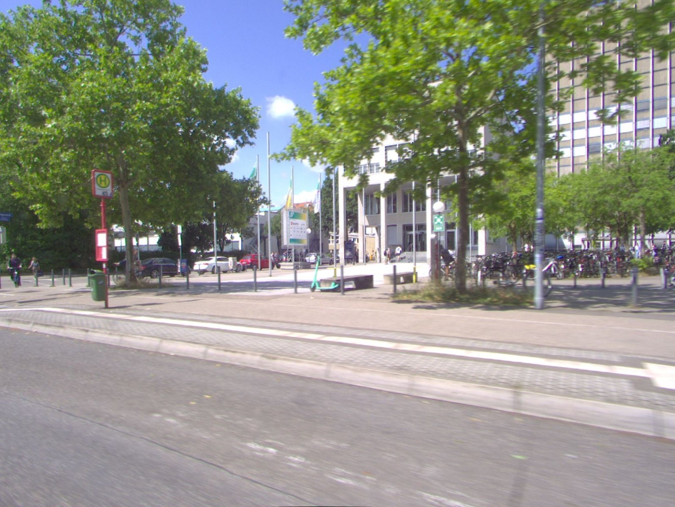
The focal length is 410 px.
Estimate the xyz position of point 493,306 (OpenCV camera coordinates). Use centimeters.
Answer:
(337, 111, 914)

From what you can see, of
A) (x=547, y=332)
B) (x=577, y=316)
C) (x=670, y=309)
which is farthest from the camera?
(x=670, y=309)

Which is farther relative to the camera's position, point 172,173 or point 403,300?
point 172,173

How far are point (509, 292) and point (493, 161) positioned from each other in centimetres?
306

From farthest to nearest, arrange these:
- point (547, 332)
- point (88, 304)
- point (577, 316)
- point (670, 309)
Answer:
point (88, 304)
point (670, 309)
point (577, 316)
point (547, 332)

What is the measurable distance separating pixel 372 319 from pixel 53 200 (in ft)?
53.3

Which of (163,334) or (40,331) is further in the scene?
(40,331)

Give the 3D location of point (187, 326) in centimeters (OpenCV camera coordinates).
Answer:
(-267, 124, 721)

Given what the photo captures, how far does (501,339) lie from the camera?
596 centimetres

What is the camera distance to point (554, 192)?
19.3 meters

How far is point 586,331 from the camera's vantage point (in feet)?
21.1

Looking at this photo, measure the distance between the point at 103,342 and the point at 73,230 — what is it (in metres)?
37.0

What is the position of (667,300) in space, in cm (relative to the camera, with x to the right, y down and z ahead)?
(812, 112, 1057)

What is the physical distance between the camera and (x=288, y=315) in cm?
817

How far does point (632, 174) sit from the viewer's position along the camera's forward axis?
19042mm

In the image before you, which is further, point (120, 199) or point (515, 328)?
point (120, 199)

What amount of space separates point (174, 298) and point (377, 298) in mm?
5713

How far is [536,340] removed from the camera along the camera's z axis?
5.86 m

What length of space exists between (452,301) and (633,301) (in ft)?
14.7

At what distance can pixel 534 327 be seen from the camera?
6.72m

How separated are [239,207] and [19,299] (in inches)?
340

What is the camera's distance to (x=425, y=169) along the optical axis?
10445mm

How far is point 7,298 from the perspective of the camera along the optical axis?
47.0ft
